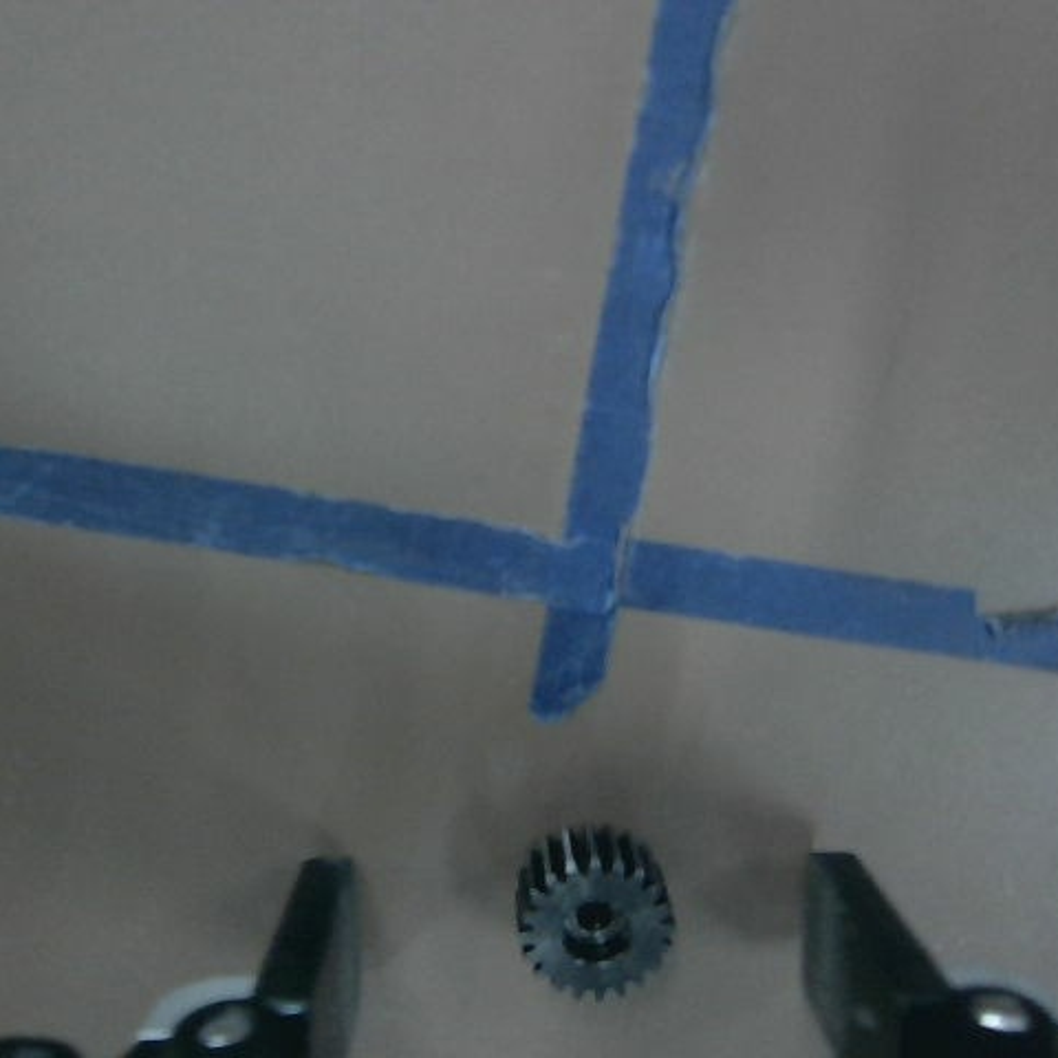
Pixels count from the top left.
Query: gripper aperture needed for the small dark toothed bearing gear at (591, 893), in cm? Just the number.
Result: 2.1
